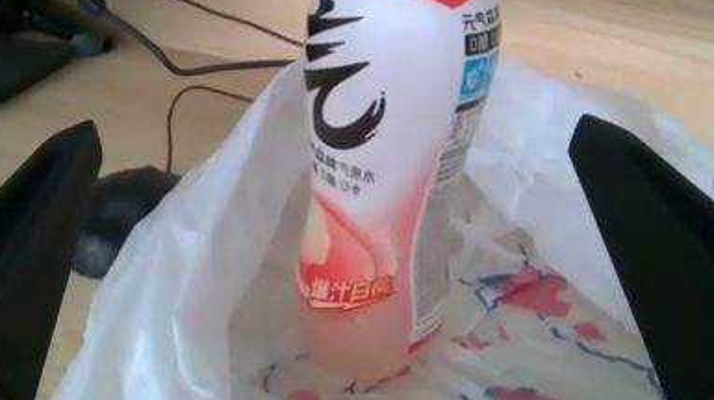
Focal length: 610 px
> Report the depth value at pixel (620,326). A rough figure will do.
32 centimeters
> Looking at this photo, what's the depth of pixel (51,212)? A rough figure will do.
9 centimeters
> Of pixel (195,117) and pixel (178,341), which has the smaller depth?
pixel (178,341)
